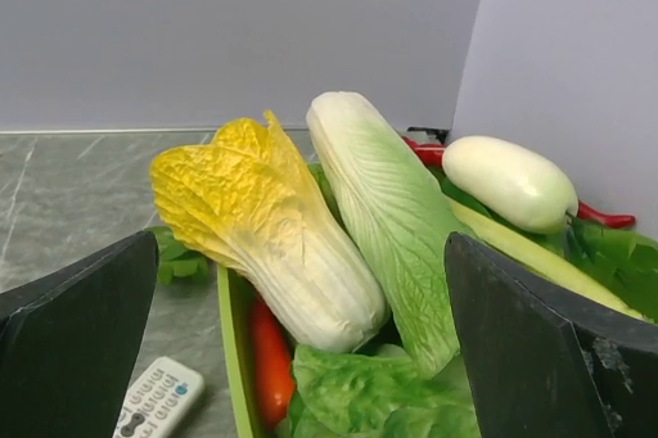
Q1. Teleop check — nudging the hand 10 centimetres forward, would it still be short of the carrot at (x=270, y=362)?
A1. Nope

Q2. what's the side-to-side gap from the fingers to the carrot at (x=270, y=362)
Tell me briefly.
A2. The TCP must translate sideways to align with the carrot at (x=270, y=362), by 3 centimetres left.

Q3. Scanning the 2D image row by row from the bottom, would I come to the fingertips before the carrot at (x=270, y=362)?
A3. Nope.

